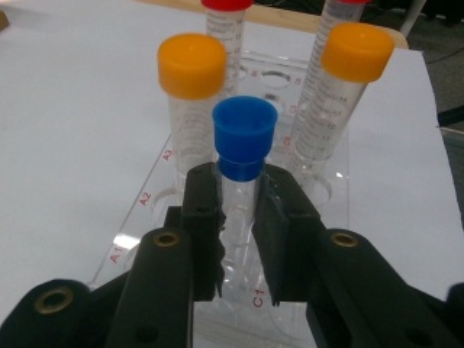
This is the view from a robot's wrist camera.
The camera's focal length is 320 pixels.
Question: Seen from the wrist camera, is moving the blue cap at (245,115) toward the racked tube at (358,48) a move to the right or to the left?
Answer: right

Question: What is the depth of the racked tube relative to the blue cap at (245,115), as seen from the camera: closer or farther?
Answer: farther

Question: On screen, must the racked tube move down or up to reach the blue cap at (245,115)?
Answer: down

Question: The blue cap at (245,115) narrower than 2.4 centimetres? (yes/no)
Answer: yes

